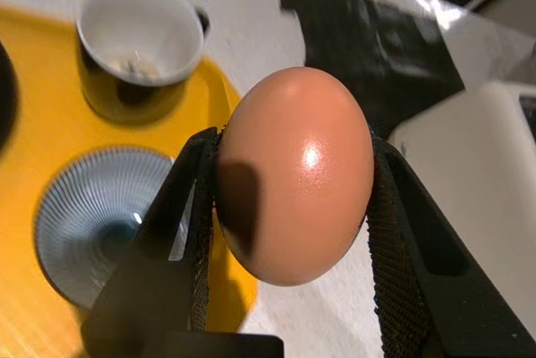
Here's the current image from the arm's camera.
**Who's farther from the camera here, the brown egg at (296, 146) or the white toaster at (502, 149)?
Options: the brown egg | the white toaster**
the white toaster

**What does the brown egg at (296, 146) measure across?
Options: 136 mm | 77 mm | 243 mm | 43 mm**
43 mm

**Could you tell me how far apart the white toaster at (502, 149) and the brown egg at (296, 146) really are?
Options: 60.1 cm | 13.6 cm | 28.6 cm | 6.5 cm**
28.6 cm

